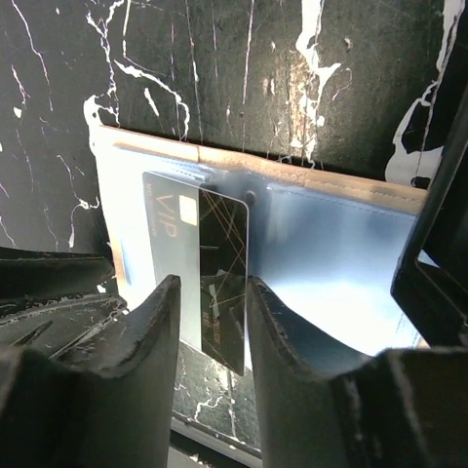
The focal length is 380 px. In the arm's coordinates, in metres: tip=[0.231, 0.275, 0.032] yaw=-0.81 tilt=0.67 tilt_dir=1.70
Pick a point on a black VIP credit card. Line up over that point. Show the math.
Black VIP credit card: pixel (197, 224)
Spot straight below the gripper: (231, 272)
Offset right in the image: about -0.017 m
Offset up in the image: about 0.017 m
Image right, in the arm's axes = (cos(yaw), sin(yaw)) = (cos(-0.81), sin(-0.81)) = (0.689, -0.724)
Image up, in the arm's axes = (-sin(yaw), cos(yaw)) = (0.724, 0.689)
Move = offset right * image right + offset up * image up = -0.017 * (0.689, -0.724) + 0.017 * (0.724, 0.689) = (0.001, 0.024) m
New position = tip + move = (0.231, 0.275) + (0.001, 0.024) = (0.232, 0.299) m
Distance to move = sqrt(0.001^2 + 0.024^2) = 0.024 m
Lined up before the move (within 0.02 m)? 0.024 >= 0.02, so no
